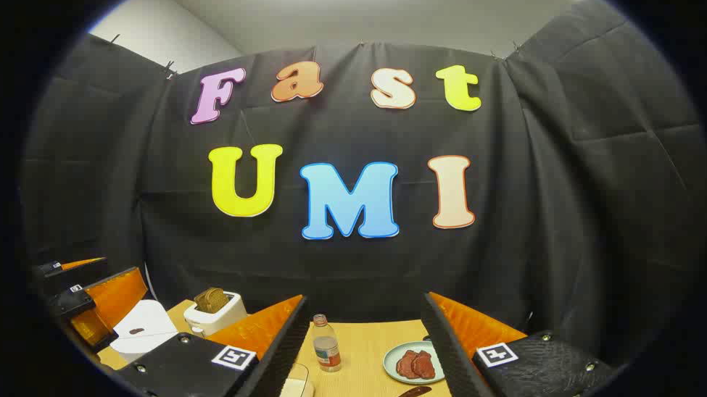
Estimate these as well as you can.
Q1. in the picture how much farther away pixel x=299, y=108 is than the wooden table at x=362, y=369
In millimetres, please. Just the number.
A1. 384

Q2. What distance separates pixel x=327, y=60 from the camera, in millimetres? Just the number.
A2. 867

Q3. How far apart, point to point, are the wooden table at x=362, y=369 and pixel x=493, y=218, in millimetres? Just the number.
A3. 746

Q4. What's the as-the-crow-flies distance from pixel x=299, y=225 to pixel x=299, y=108, in millimetres? Just the number.
A4. 514

Q5. I'd like the distance from the camera to pixel x=529, y=262. In millimetres, please. Just the number.
A5. 649

Q6. Depth estimate for pixel x=299, y=225, please. In millimetres, please. Just the number.
A6. 818

